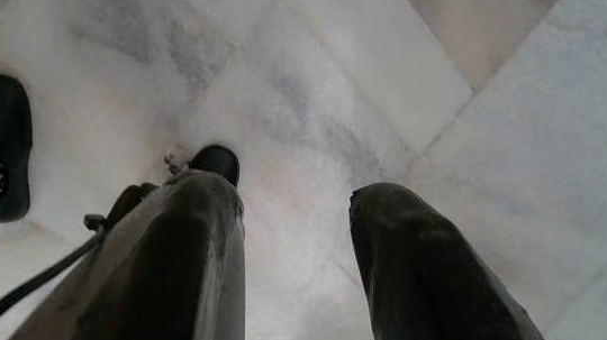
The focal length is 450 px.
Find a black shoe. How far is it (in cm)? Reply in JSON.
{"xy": [217, 159], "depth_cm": 61.9}
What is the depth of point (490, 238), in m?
0.67
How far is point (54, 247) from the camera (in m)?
0.65
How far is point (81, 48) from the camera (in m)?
0.62
